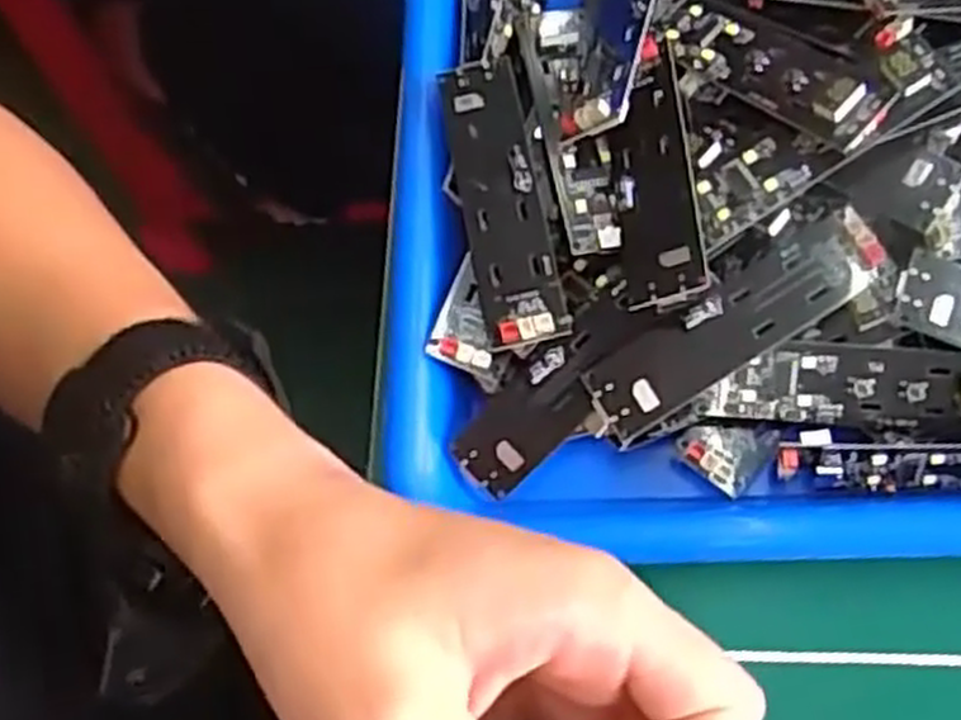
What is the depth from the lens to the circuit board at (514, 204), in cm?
30.5
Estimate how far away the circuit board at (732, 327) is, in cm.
28.6
